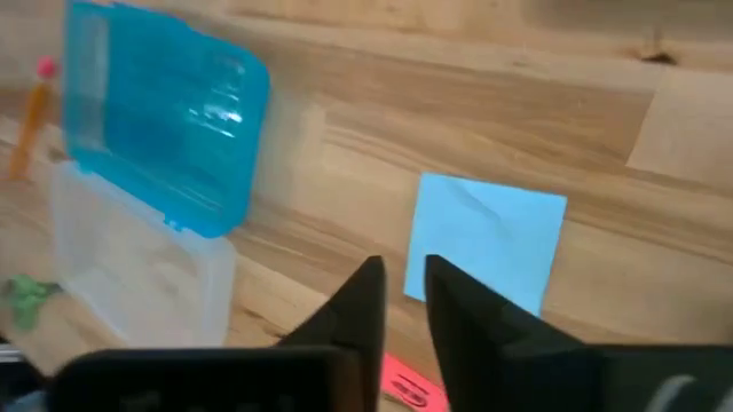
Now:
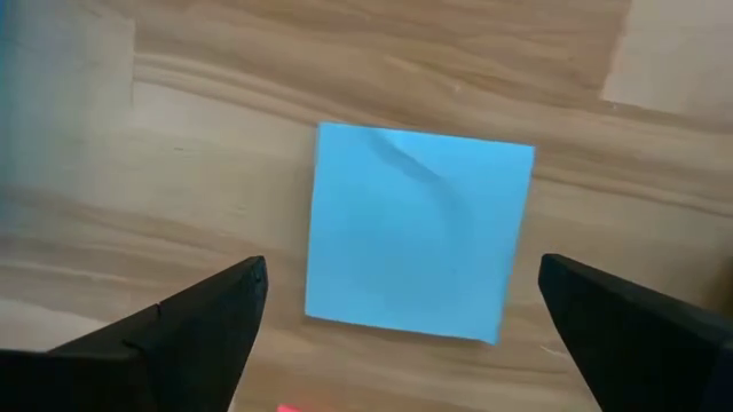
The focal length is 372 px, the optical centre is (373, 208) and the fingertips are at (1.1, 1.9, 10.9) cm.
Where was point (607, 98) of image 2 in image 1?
[628, 166]
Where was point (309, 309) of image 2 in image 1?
[406, 291]
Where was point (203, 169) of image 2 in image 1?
[355, 196]
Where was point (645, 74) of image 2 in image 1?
[662, 150]
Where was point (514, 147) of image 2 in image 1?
[552, 196]
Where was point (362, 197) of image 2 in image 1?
[445, 223]
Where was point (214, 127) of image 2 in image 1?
[363, 171]
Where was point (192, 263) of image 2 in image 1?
[346, 252]
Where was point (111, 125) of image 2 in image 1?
[308, 166]
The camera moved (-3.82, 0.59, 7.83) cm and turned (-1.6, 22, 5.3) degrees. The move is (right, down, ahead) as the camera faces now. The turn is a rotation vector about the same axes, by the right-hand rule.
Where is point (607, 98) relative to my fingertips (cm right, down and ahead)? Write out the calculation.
Same point in image 1: (628, 166)
Lens distortion: small
With the camera's turn undone = (628, 166) rotated by (1.6, -22, -5.3) degrees = (451, 149)
Shift in x = 451 - 607 = -156 px
Pixels from centre = 451 - 373 = 78 px
Depth = (focal length * move right - pixels from centre * move ahead) / shift = (372 * (-3.82) - 78 * 7.83) / (-156) = (-1421.04 - 610.74) / (-156) = -2031.78 / (-156) = 13.0 cm
Right of the camera = (x - centre x) * depth / focal length = (607 - 373) * 13.0 / 372 = 8.2 cm
Down from the camera = (y - centre y) * depth / focal length = (98 - 208) * 13.0 / 372 = -3.8 cm
Offset = (right, down, depth) - fingertips = (8.2, -3.8, 13.0) - (1.1, 1.9, 10.9) = (7.1, -5.7, 2.1) cm
Between the fingers? no
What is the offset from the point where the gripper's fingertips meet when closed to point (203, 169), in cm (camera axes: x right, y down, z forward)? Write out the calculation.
Same point in image 1: (355, 196)
Lens distortion: small
With the camera's turn undone = (355, 196) rotated by (1.6, -22, -5.3) degrees = (200, 193)
Shift in y = 193 - 169 = 24 px
Pixels from centre = 193 - 208 = -15 px
Depth = (focal length * move down - pixels from centre * move ahead) / shift = (372 * 0.59 - (-15) * 7.83) / 24 = (219.48 - (-117.45)) / 24 = 336.93 / 24 = 14.0 cm
Right of the camera = (x - centre x) * depth / focal length = (203 - 373) * 14.0 / 372 = -6.4 cm
Down from the camera = (y - centre y) * depth / focal length = (169 - 208) * 14.0 / 372 = -1.5 cm
Offset = (right, down, depth) - fingertips = (-6.4, -1.5, 14.0) - (1.1, 1.9, 10.9) = (-7.5, -3.4, 3.1) cm
Between the fingers? no
